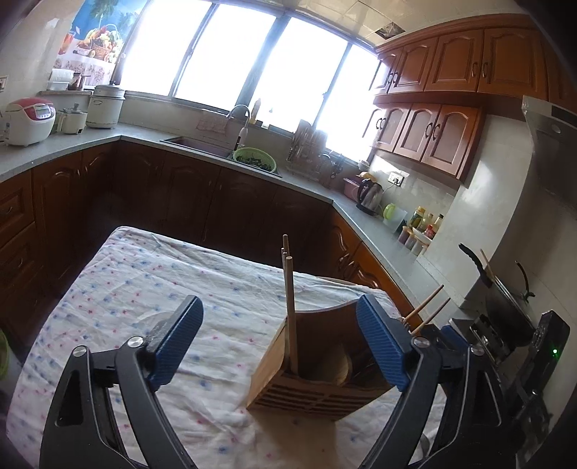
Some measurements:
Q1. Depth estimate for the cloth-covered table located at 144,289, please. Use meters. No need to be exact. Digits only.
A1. 0.33

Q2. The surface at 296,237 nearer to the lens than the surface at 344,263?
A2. no

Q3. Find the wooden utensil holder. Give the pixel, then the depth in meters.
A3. 317,382, 0.19 m

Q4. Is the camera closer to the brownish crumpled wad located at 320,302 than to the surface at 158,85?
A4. not in view

